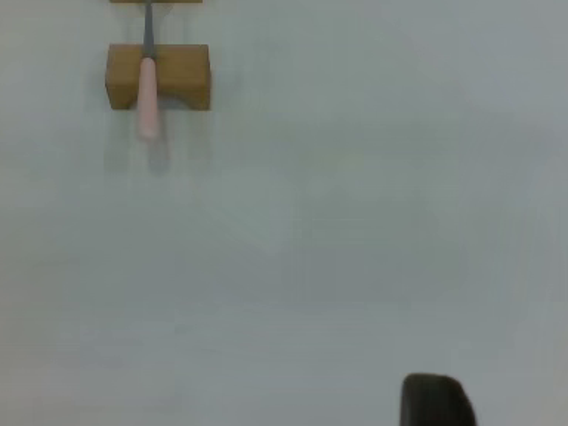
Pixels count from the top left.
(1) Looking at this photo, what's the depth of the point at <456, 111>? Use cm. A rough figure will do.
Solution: roughly 56cm
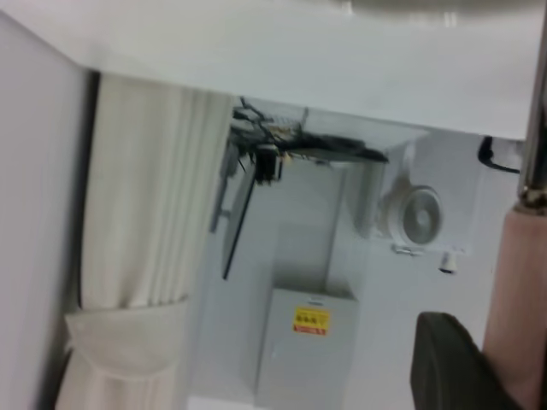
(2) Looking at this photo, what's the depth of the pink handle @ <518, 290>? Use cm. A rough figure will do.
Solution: roughly 10cm
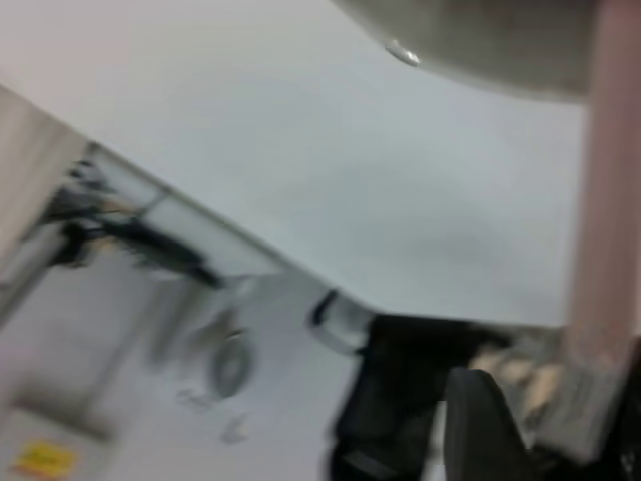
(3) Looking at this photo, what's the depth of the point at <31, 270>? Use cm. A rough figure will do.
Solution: roughly 149cm
